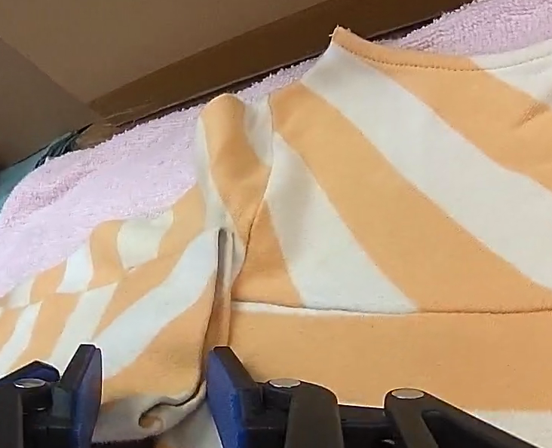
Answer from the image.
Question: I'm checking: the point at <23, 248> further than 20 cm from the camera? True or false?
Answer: true

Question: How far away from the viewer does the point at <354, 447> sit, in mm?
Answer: 93 mm

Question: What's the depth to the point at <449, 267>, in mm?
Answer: 139 mm

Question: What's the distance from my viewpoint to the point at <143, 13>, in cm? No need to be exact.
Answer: 29 cm

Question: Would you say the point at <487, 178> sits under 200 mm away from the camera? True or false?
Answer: true

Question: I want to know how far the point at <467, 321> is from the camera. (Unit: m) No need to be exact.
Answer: 0.13 m

